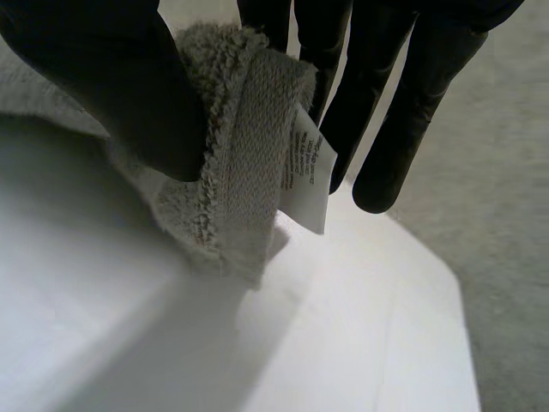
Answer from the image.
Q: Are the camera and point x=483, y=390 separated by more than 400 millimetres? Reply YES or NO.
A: YES
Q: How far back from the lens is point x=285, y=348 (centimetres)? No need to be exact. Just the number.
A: 27
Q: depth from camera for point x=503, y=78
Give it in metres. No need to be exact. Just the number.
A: 0.52
